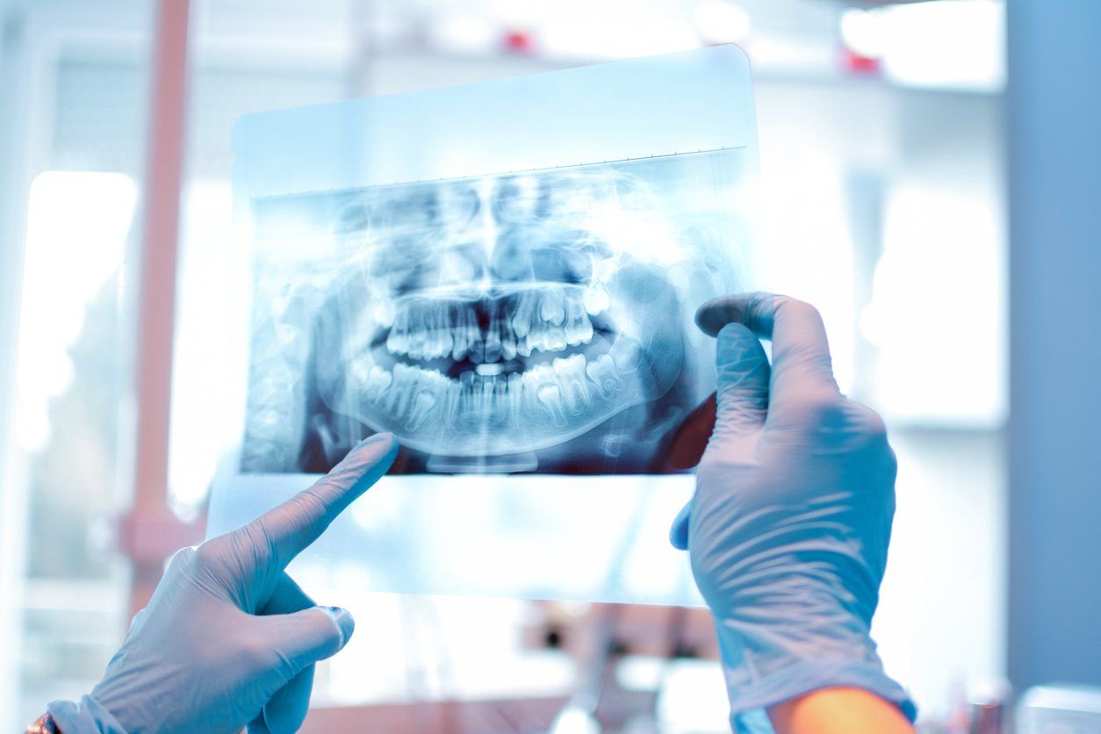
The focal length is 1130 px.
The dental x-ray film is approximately 27.3 centimetres in width.
